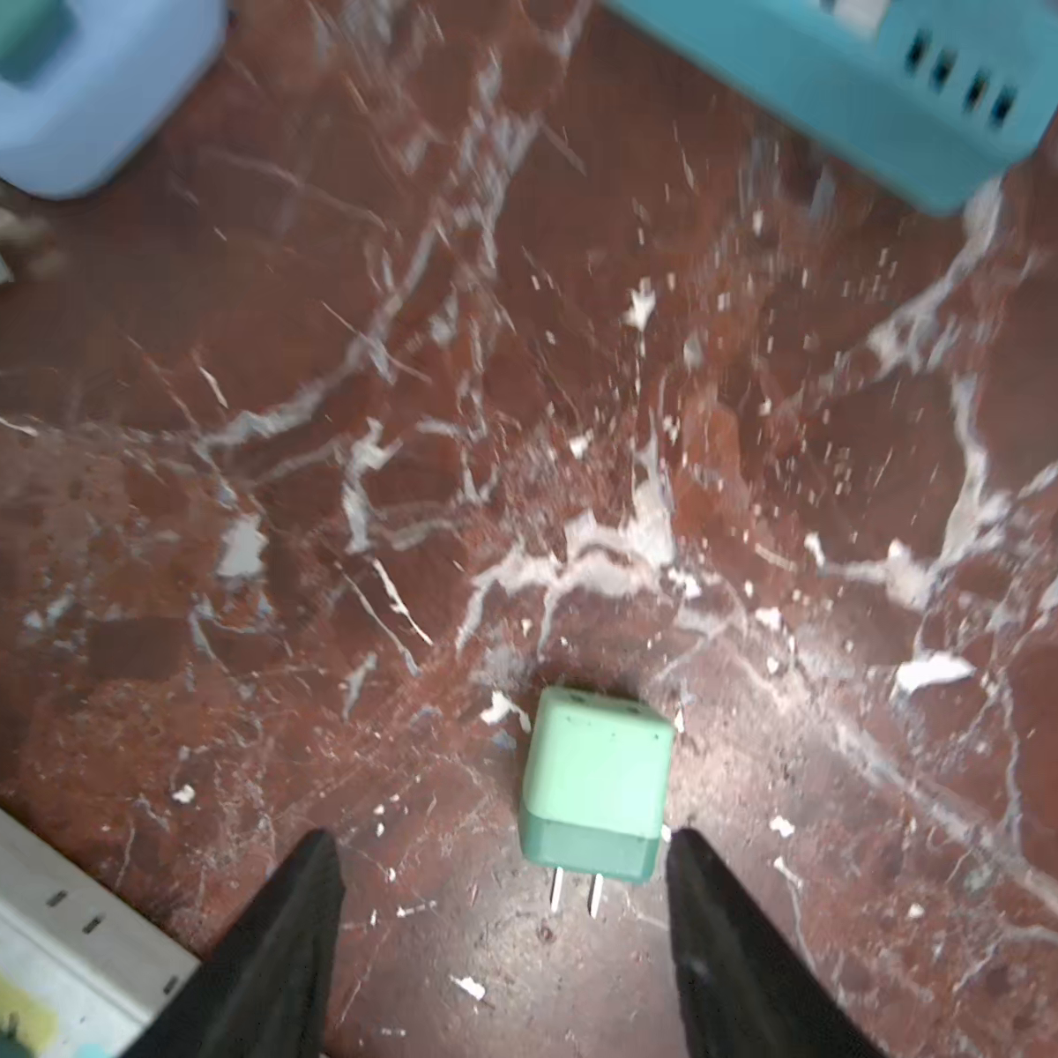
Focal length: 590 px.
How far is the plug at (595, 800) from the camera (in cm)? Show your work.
Physical span ≈ 4.4 cm
Opposite edges: (520, 791), (665, 810)
Span in the image = sqrt((665 - 520)^2 + (810 - 791)^2) = 146 px
Distance = focal length * physical span / span in the image = 590 * 4.4 / 146 = 17.8 cm
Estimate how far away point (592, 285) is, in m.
0.21
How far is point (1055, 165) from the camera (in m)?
0.22
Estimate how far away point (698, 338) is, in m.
0.21
